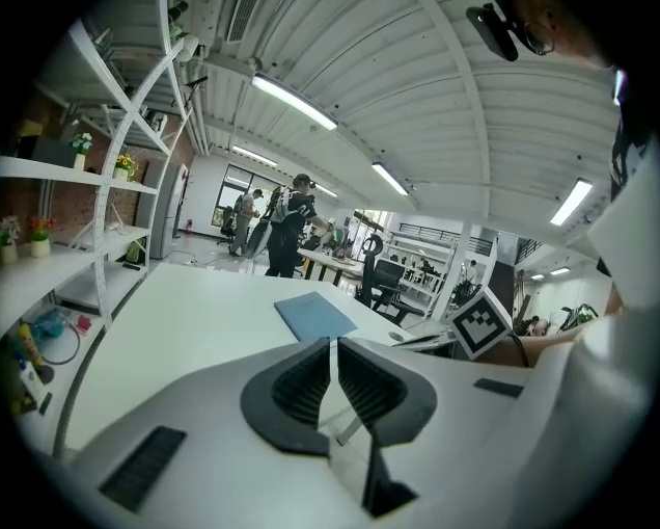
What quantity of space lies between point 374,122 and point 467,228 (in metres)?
3.283

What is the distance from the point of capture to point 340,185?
4458 millimetres

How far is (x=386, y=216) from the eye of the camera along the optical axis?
472.3 centimetres

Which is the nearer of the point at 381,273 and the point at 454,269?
the point at 381,273

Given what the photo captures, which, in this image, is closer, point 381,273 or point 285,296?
point 285,296

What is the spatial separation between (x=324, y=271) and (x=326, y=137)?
2582 mm

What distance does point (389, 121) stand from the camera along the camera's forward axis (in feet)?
5.410

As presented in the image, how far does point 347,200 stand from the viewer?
4826 millimetres

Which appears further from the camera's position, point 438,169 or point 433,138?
point 438,169

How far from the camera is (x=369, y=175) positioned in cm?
351.2

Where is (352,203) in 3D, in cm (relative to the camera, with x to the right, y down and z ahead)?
(71.4, -196.8, 479.8)

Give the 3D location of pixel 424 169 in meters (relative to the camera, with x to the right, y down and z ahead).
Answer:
(1.814, -1.805, 2.449)

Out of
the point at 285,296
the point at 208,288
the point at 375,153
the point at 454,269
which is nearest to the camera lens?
the point at 208,288

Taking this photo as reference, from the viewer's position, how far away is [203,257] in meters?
2.674

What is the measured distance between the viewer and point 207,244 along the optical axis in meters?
3.519

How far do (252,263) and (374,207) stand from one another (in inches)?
149.94

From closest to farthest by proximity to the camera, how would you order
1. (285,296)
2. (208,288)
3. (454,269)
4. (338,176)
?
(208,288), (285,296), (454,269), (338,176)

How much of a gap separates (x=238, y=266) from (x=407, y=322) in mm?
3587

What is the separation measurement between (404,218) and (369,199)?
1.361m

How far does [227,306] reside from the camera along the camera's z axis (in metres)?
0.362

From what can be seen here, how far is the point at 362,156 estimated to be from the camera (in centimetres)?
246.9

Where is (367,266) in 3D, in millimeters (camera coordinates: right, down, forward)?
(289, 16, 1175)

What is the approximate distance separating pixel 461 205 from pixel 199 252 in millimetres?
6128
